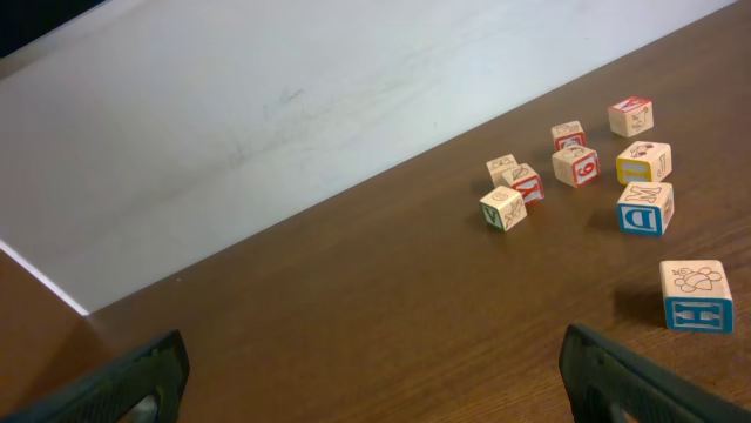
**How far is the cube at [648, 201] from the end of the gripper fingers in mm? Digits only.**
291

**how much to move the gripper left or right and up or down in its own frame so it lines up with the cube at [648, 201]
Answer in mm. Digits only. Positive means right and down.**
210, 49

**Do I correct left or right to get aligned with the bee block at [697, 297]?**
right

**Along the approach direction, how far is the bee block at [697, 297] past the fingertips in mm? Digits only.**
102

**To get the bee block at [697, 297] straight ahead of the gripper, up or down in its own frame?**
down

